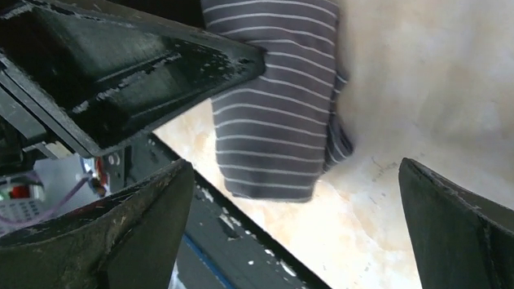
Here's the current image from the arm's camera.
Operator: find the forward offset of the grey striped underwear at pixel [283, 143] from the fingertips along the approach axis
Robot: 1.1 cm.
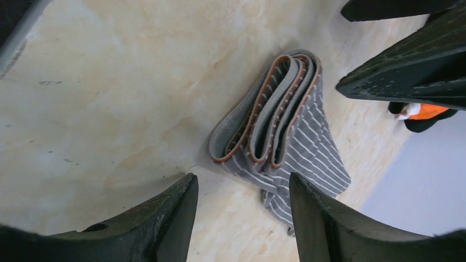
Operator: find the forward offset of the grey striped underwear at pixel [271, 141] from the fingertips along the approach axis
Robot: 0.5 cm.
